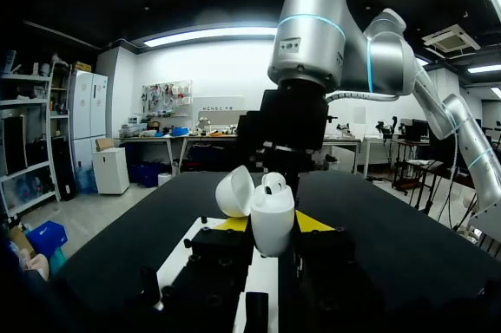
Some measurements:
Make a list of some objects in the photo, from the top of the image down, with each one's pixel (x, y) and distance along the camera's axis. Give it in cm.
1. white pegboard: [175, 98]; 289.1 cm
2. blue plastic box: [176, 131]; 258.6 cm

